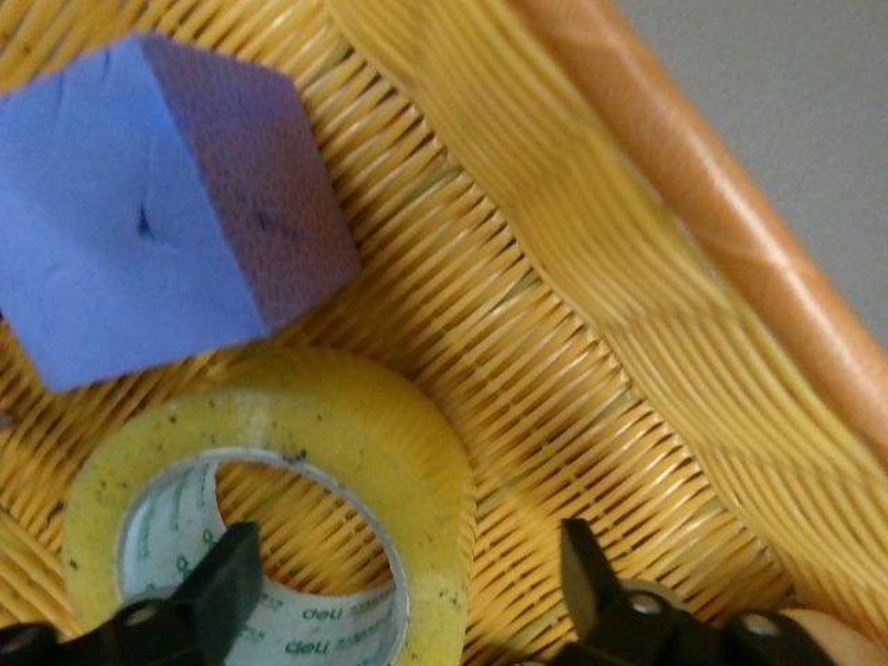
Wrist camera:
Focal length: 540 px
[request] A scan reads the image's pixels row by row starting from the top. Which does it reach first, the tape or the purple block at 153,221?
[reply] the purple block
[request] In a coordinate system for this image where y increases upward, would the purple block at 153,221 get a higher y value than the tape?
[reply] yes
